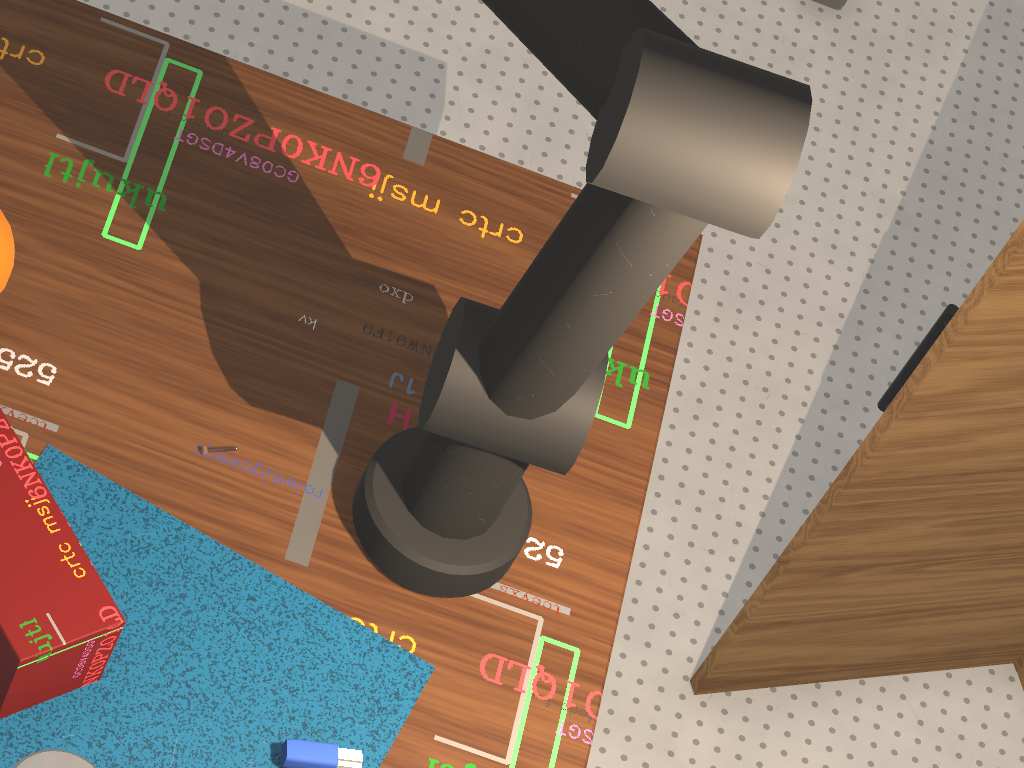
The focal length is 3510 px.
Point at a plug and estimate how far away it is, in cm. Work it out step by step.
Position in the image: (318, 755)
Edge pixels: (281, 753), (361, 753)
Size in pixels = 361 − 281 = 80 px
Real size ≈ 4.7 cm
Distance from the camera = focal length × real size ÷ size in pixels = 3510 × 4.7 ÷ 80 = 206.2 cm
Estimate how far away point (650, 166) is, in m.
1.676
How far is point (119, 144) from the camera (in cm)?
221.9
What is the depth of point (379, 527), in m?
2.079
